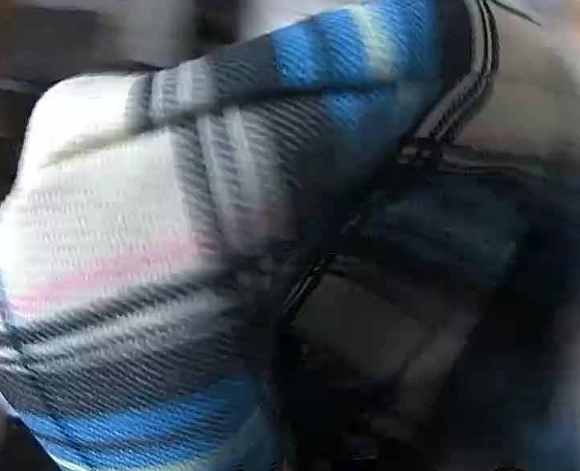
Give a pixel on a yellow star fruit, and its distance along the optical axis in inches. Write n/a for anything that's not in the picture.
n/a
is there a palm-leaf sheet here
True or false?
false
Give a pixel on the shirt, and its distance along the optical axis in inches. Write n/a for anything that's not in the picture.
<152, 274>, 2.2 in
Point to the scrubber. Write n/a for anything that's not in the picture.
n/a
